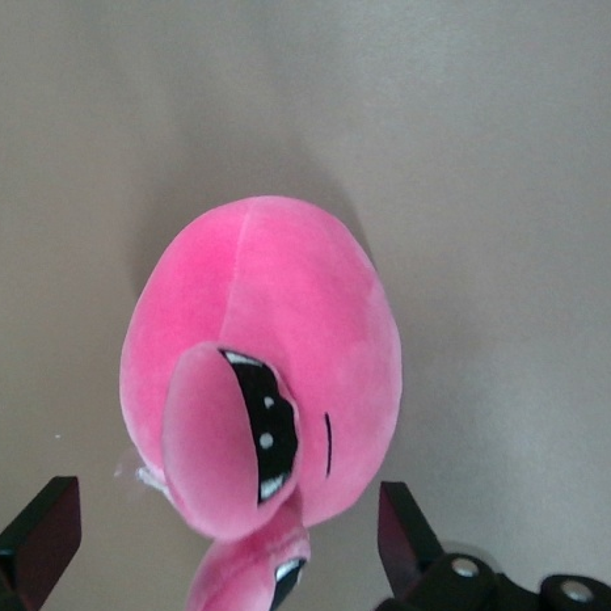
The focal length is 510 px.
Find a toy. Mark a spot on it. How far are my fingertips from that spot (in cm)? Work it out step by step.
Where the fingertips would meet: at (230, 512), depth ~ 16.4 cm
Toy: at (272, 328), depth ~ 18.8 cm
Forward = object depth - fingertip depth = 18.8 - 16.4 = 2.4 cm
Right of the fingertips ~ 1.4 cm
Down from the fingertips ~ -5.9 cm
Distance = sqrt(forward**2 + right**2 + down**2) = sqrt(2.4**2 + 1.4**2 + (-5.9)**2) = 6.5 cm
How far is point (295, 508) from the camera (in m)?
0.19
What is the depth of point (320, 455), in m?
0.20
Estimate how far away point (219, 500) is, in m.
0.15
